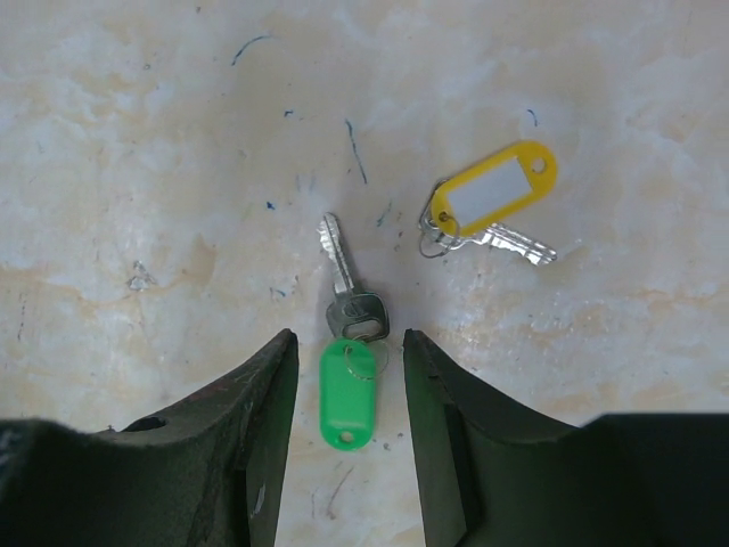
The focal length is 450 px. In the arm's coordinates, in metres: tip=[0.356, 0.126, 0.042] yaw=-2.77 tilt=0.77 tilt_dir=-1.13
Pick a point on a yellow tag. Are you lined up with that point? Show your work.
Yellow tag: at (492, 205)
Where the gripper would land if lowered vertically: (358, 321)
Error right in the image ≈ 0.050 m
Error up in the image ≈ 0.045 m
Image right, in the arm's axes = (cos(yaw), sin(yaw)) = (cos(-2.77), sin(-2.77)) = (-0.932, -0.363)
Image up, in the arm's axes = (-sin(yaw), cos(yaw)) = (0.363, -0.932)
Move = error right × image right + error up × image up = 0.050 × (-0.932, -0.363) + 0.045 × (0.363, -0.932) = (-0.030, -0.060) m
Target = tip + move = (0.356, 0.126) + (-0.030, -0.060) = (0.326, 0.066) m
Length of the move = √((-0.030)² + (-0.060)²) = 0.067 m
Lined up (within 0.02 m)? 0.067 ≥ 0.02, so no
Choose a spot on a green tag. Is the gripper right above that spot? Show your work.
Green tag: at (347, 393)
Where the gripper would land if lowered vertically: (358, 321)
Error right in the image ≈ -0.004 m
Error up in the image ≈ -0.029 m
Image right, in the arm's axes = (cos(yaw), sin(yaw)) = (cos(-2.77), sin(-2.77)) = (-0.932, -0.363)
Image up, in the arm's axes = (-sin(yaw), cos(yaw)) = (0.363, -0.932)
Move = error right × image right + error up × image up = -0.004 × (-0.932, -0.363) + (-0.029) × (0.363, -0.932) = (-0.007, 0.028) m
Target = tip + move = (0.356, 0.126) + (-0.007, 0.028) = (0.349, 0.154) m
Length of the move = √((-0.007)² + 0.028²) = 0.029 m
Lined up (within 0.02 m)? 0.029 ≥ 0.02, so no
